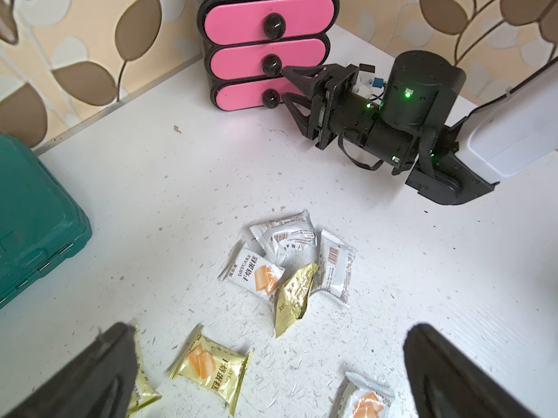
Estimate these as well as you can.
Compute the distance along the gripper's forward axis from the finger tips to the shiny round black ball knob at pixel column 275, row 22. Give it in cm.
Around 36.5 centimetres
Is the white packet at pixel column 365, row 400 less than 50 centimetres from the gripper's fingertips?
Yep
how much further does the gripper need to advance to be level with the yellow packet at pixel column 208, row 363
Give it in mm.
Around 119 millimetres
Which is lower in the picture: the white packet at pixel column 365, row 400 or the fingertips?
The white packet at pixel column 365, row 400
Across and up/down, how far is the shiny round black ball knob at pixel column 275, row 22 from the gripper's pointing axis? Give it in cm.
Right by 0.4 centimetres; up by 9.0 centimetres
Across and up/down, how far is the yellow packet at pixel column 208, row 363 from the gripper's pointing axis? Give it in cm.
Left by 6.8 centimetres; down by 21.0 centimetres
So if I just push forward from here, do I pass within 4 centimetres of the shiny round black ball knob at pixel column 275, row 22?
Nope
